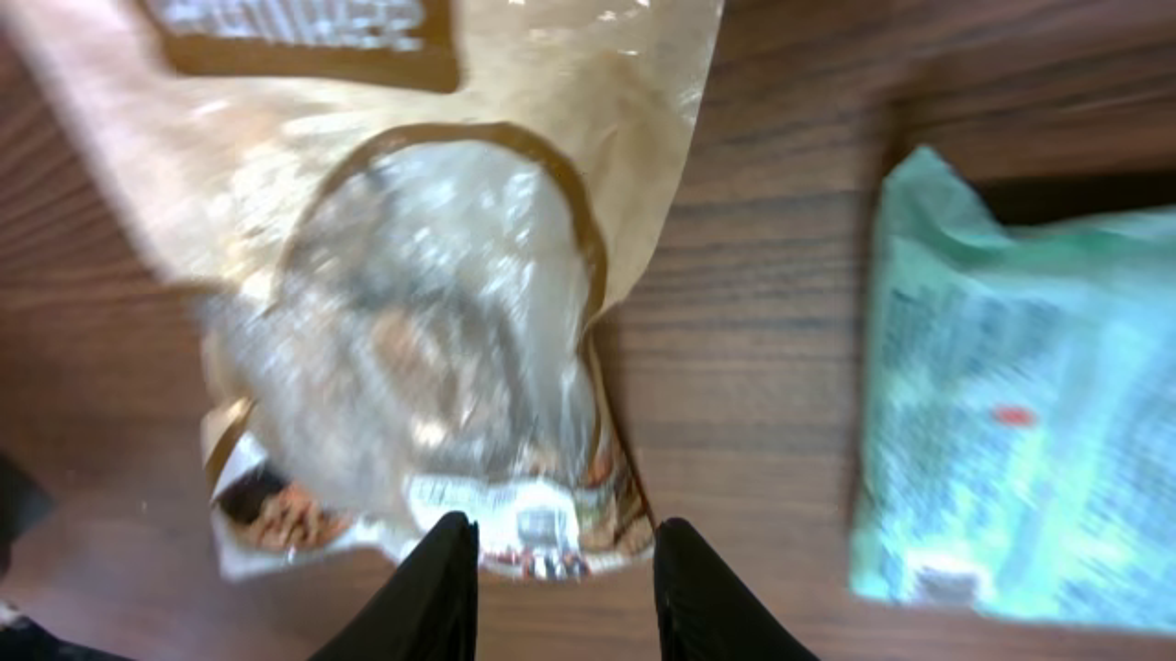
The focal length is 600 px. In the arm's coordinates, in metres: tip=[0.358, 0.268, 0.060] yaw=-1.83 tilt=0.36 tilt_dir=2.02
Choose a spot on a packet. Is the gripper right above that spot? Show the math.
Packet: at (1015, 526)
Spot straight below the gripper: (661, 305)
Error right in the picture ≈ 0.082 m
Error up in the picture ≈ -0.023 m
Picture right, in the arm's axes = (cos(yaw), sin(yaw)) = (cos(-1.83), sin(-1.83)) = (-0.256, -0.967)
Picture up, in the arm's axes = (-sin(yaw), cos(yaw)) = (0.967, -0.256)
Move = error right × picture right + error up × picture up = 0.082 × (-0.256, -0.967) + (-0.023) × (0.967, -0.256) = (-0.043, -0.073) m
Goal = tip + move = (0.358, 0.268) + (-0.043, -0.073) = (0.315, 0.195) m
Distance to move = √((-0.043)² + (-0.073)²) = 0.085 m
Lined up (within 0.02 m)? 0.085 ≥ 0.02, so no
